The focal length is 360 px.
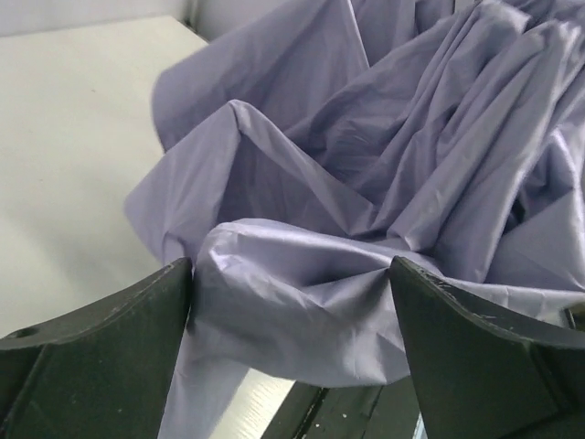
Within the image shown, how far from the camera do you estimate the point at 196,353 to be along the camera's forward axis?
0.14 metres

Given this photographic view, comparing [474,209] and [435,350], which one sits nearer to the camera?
[435,350]

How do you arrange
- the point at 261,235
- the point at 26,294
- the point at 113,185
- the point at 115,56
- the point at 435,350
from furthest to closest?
the point at 115,56 → the point at 113,185 → the point at 26,294 → the point at 261,235 → the point at 435,350

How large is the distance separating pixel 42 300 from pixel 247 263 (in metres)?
0.35

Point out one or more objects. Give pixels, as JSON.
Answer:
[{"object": "umbrella", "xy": [365, 138]}]

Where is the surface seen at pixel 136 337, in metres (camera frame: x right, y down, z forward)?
(-0.043, 0.032, 0.096)

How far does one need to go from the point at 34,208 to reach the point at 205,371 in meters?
0.40

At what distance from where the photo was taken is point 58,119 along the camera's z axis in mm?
526

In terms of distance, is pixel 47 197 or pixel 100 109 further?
pixel 100 109

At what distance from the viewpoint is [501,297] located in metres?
0.14

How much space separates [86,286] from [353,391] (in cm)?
33.8

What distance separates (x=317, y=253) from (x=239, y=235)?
0.104 feet

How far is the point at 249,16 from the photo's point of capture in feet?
2.76

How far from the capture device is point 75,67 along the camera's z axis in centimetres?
61.1

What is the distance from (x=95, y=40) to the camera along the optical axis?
26.77 inches

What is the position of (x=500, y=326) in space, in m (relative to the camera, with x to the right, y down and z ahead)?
(0.045, 0.023, 0.076)

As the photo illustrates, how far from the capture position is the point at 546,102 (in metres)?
0.16

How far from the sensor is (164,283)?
11.7 centimetres
